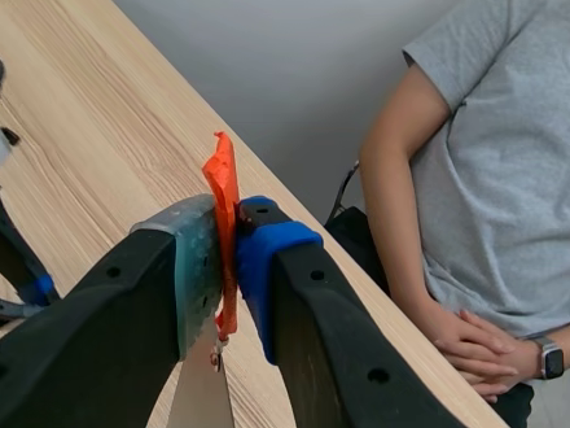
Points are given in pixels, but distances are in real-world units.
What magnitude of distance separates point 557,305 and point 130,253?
83.6cm

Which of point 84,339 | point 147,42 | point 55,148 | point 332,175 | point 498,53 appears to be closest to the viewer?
point 84,339

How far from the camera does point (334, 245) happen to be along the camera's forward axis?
0.575 m

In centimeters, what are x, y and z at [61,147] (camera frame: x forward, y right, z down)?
(51.4, -22.9, -6.8)

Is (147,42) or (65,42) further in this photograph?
(147,42)

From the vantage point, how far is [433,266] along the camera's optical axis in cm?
76.7

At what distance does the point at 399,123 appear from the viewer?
2.661 feet

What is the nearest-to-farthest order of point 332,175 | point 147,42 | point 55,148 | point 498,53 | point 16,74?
1. point 55,148
2. point 16,74
3. point 147,42
4. point 498,53
5. point 332,175

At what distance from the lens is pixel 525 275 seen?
0.741 meters

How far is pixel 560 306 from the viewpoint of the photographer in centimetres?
79.1

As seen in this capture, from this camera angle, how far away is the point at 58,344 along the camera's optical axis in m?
0.068

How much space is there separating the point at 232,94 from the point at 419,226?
1.486ft

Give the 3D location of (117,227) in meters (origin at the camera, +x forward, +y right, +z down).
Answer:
(0.482, -0.160, 0.013)

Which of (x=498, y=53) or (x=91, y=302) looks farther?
(x=498, y=53)

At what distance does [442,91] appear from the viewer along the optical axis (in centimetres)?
78.5

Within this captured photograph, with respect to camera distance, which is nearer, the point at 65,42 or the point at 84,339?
the point at 84,339

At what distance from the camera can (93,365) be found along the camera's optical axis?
7.6 cm

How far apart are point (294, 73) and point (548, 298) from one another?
585 mm

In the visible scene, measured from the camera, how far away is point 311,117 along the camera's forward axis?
1049 millimetres

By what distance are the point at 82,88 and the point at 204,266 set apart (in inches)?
20.91

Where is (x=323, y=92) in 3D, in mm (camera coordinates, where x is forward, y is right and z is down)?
(1000, 75, -239)

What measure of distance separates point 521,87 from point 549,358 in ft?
1.280
